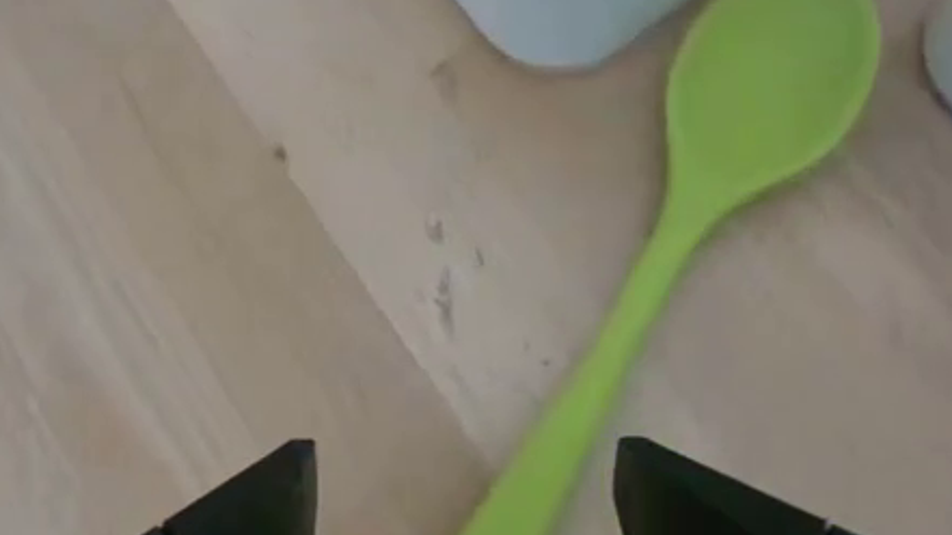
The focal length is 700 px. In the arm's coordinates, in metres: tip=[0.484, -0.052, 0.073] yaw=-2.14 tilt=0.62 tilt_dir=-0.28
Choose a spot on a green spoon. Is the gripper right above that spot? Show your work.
Green spoon: at (650, 298)
Where the gripper would land: (492, 485)
Error right in the image ≈ 0.039 m
Error up in the image ≈ 0.043 m
Image right, in the arm's axes = (cos(yaw), sin(yaw)) = (cos(-2.14), sin(-2.14)) = (-0.539, -0.842)
Image up, in the arm's axes = (-sin(yaw), cos(yaw)) = (0.842, -0.539)
Move = error right * image right + error up * image up = 0.039 * (-0.539, -0.842) + 0.043 * (0.842, -0.539) = (0.015, -0.056) m
New position = tip + move = (0.484, -0.052) + (0.015, -0.056) = (0.499, -0.108) m
Distance to move = sqrt(0.015^2 + (-0.056)^2) = 0.058 m
Lined up (within 0.02 m)? 0.058 >= 0.02, so no
